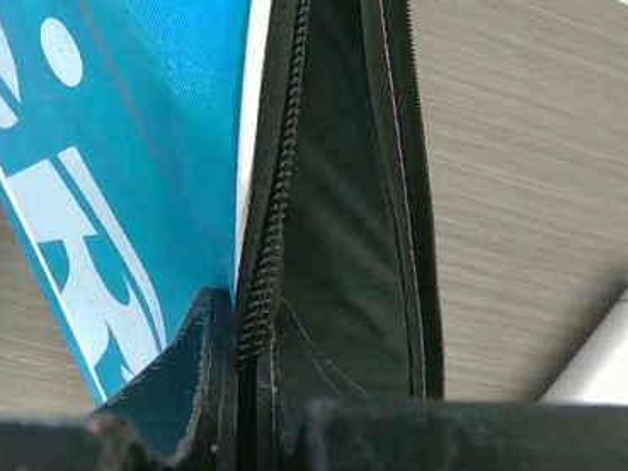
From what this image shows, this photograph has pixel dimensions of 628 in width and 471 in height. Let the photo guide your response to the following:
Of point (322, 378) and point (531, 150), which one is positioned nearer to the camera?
point (322, 378)

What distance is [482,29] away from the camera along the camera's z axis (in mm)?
614

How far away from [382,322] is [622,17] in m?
0.612

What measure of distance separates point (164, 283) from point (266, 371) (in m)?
0.090

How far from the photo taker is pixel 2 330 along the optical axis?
0.438 meters

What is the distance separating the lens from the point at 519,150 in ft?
2.031

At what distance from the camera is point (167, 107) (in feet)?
0.512

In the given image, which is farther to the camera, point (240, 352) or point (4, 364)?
point (4, 364)

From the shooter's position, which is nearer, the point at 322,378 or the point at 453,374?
the point at 322,378

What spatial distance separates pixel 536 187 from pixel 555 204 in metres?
0.025

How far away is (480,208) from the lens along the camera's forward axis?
1.960ft

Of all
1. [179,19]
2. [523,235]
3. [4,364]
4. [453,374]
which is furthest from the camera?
[523,235]

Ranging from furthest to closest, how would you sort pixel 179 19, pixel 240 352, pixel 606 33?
1. pixel 606 33
2. pixel 179 19
3. pixel 240 352

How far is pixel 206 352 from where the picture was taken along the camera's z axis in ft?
0.337

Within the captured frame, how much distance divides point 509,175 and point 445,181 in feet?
0.225

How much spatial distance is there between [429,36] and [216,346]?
0.533 m

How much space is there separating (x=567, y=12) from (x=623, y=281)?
26.2 centimetres

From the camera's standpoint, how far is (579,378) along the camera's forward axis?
567 mm

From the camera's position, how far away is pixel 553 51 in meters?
0.645

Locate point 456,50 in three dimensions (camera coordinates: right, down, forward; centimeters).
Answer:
(12.6, -16.5, 60.1)

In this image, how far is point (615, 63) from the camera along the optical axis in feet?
2.214

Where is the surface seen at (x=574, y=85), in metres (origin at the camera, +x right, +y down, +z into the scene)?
(0.246, -0.143, 0.652)

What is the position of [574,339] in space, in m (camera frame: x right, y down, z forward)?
(0.235, 0.094, 0.627)
